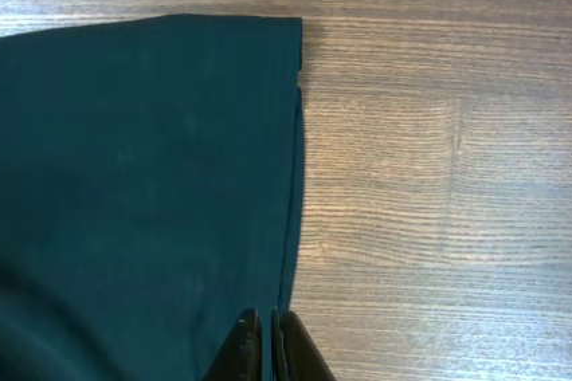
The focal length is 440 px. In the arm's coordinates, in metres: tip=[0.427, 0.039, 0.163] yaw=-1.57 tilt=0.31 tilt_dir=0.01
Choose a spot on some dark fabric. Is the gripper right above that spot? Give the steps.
Dark fabric: pixel (78, 153)
Spot straight below the gripper: (277, 196)
Error right in the picture ≈ -0.119 m
Error up in the picture ≈ 0.025 m
Picture right, in the arm's axes = (cos(yaw), sin(yaw)) = (cos(-1.57), sin(-1.57)) = (0.001, -1.000)
Picture up, in the arm's axes = (-sin(yaw), cos(yaw)) = (1.000, 0.001)
Move = error right × picture right + error up × picture up = -0.119 × (0.001, -1.000) + 0.025 × (1.000, 0.001) = (0.025, 0.119) m
Target = tip + move = (0.427, 0.039) + (0.025, 0.119) = (0.452, 0.158) m
Distance to move = √(0.025² + 0.119²) = 0.122 m
Lined up (within 0.02 m)? 0.122 ≥ 0.02, so no
